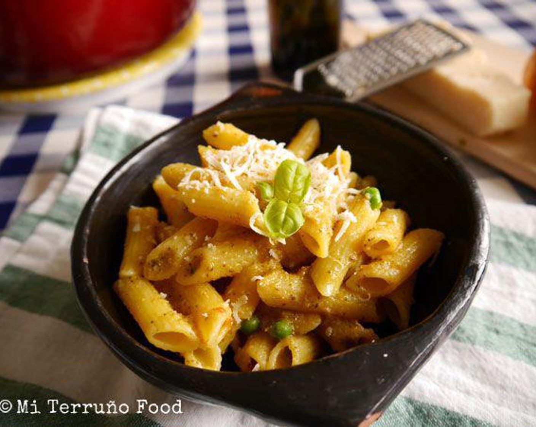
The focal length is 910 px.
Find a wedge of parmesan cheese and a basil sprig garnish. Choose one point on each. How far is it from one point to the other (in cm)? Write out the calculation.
Wedge of parmesan cheese: pixel (474, 94), depth ~ 51.3 cm
Basil sprig garnish: pixel (285, 198), depth ~ 36.0 cm
Difference in the image plane ~ 12.5 cm
Depth difference = 51.3 - 36.0 = 15.3 cm
Total distance = sqrt(difference in the image plane**2 + depth difference**2) = sqrt(12.5**2 + 15.3**2) = 19.8 cm
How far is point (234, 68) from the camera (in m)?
0.649
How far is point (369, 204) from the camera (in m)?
0.376
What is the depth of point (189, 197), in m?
0.371
